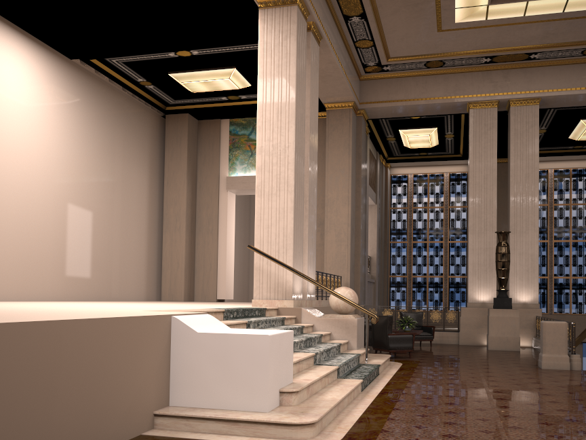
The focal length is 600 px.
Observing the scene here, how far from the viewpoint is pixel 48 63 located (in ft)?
42.6

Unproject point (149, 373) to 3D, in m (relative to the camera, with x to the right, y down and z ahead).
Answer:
(-1.20, 1.28, 4.92)

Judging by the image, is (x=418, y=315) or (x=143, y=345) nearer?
(x=143, y=345)

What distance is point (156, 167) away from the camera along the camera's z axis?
17406 mm

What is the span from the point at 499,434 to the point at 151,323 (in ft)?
10.2

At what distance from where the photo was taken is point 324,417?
201 inches

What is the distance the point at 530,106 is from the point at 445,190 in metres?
7.70

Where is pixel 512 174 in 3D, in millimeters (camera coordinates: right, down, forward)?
(5667, -1153, 15587)

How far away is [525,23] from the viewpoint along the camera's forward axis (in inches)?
541

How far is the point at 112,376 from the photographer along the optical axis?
14.4ft

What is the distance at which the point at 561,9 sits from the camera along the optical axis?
13062mm

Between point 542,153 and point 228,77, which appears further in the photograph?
point 542,153

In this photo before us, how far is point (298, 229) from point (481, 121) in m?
7.78

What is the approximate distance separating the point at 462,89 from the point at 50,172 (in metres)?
10.4

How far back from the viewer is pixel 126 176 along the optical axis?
15.8 m

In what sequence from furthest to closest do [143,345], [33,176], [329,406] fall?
[33,176], [329,406], [143,345]

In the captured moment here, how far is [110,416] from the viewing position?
14.2ft

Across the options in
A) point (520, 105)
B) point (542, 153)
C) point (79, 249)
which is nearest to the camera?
point (79, 249)

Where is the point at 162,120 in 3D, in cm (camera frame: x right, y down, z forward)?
(-382, -289, 1787)

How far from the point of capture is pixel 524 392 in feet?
24.1

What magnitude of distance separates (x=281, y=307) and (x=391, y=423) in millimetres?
4878

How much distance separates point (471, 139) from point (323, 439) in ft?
41.9

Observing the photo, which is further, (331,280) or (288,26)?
(331,280)
